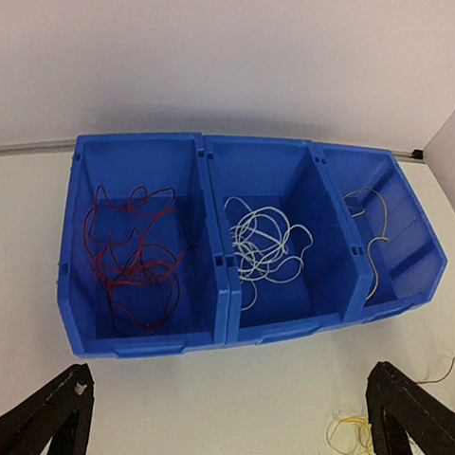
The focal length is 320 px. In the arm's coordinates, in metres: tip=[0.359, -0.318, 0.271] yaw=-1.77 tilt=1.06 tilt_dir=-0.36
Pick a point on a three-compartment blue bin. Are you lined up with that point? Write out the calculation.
Three-compartment blue bin: pixel (300, 177)
Where the gripper would land, going straight down: (162, 405)
Error right in the picture ≈ 0.154 m
Error up in the picture ≈ 0.293 m
Picture right, in the arm's axes = (cos(yaw), sin(yaw)) = (cos(-1.77), sin(-1.77)) = (-0.198, -0.980)
Picture up, in the arm's axes = (-sin(yaw), cos(yaw)) = (0.980, -0.198)
Move = error right · picture right + error up · picture up = 0.154 · (-0.198, -0.980) + 0.293 · (0.980, -0.198) = (0.257, -0.209) m
Target = tip + move = (0.359, -0.318) + (0.257, -0.209) = (0.616, -0.527) m
Distance to move = √(0.257² + (-0.209)²) = 0.331 m
Lined up (within 0.02 m)? 0.331 ≥ 0.02, so no
